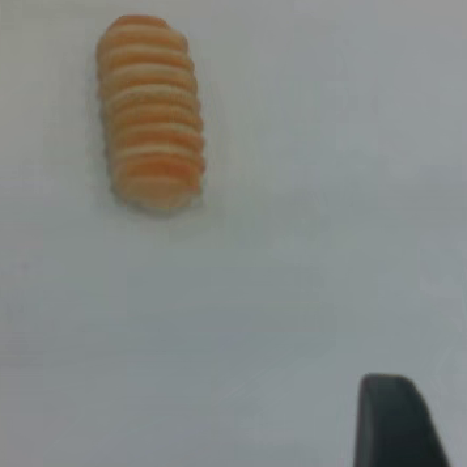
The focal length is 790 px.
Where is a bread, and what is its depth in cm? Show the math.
Location: (152, 113)
Opposite edges: (102, 119), (200, 106)
Size in the image = √((200 − 102)² + (119 − 106)²) = 99 px
True size ≈ 6.4 cm
Depth = focal length × true size / size in the image = 790 × 6.4 / 99 = 51.1 cm
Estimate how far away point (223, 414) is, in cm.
43.9
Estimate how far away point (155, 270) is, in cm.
48.3
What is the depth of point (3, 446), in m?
0.426
